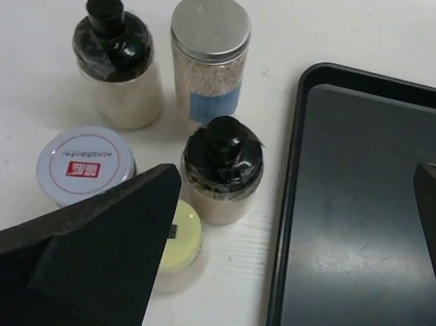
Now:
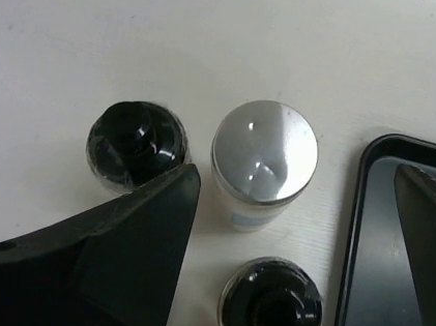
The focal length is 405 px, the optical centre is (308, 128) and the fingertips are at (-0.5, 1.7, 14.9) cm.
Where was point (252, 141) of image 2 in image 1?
[200, 16]
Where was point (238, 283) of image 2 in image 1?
[196, 130]
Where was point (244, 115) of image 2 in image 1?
[195, 1]
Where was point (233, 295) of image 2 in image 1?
[192, 138]
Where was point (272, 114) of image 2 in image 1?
[216, 0]
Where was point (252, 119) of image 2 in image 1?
[200, 4]
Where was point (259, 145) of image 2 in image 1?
[206, 20]
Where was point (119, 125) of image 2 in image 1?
[99, 8]
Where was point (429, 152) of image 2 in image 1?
[356, 77]
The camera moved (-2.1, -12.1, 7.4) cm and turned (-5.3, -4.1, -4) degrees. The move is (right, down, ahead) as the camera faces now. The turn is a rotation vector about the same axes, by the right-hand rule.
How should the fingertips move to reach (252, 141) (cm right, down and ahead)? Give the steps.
Match in image 1: (200, 16)
Lens distortion: small
Without the rotation = (200, 16) rotated by (5.3, 4.1, 4) degrees = (237, -30)
Disparity in y = -30 - 141 = -171 px
Pixels from centre = -30 - 128 = -158 px
Depth = (focal length * move down - pixels from centre * move ahead) / disparity = (405 * (-12.1) - (-158) * 7.4) / (-171) = (-4900.5 - (-1169.2)) / (-171) = -3731.3 / (-171) = 21.8 cm
Right of the camera = (x - centre x) * depth / focal length = (252 - 308) * 21.8 / 405 = -3.0 cm
Down from the camera = (y - centre y) * depth / focal length = (141 - 128) * 21.8 / 405 = 0.7 cm
From the fingertips = (right, down, depth) - fingertips = (-3.0, 0.7, 21.8) - (-0.5, 1.7, 14.9) = (-2.5, -1.0, 6.9) cm
Between the fingers? no
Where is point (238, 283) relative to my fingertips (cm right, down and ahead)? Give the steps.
Match in image 1: (196, 130)
Lens distortion: small
Without the rotation = (196, 130) rotated by (5.3, 4.1, 4) degrees = (228, 86)
Disparity in y = 86 - 283 = -197 px
Pixels from centre = 86 - 128 = -42 px
Depth = (focal length * move down - pixels from centre * move ahead) / disparity = (405 * (-12.1) - (-42) * 7.4) / (-197) = (-4900.5 - (-310.8)) / (-197) = -4589.7 / (-197) = 23.3 cm
Right of the camera = (x - centre x) * depth / focal length = (238 - 308) * 23.3 / 405 = -4.0 cm
Down from the camera = (y - centre y) * depth / focal length = (283 - 128) * 23.3 / 405 = 8.9 cm
From the fingertips = (right, down, depth) - fingertips = (-4.0, 8.9, 23.3) - (-0.5, 1.7, 14.9) = (-3.5, 7.2, 8.4) cm
Between the fingers? no
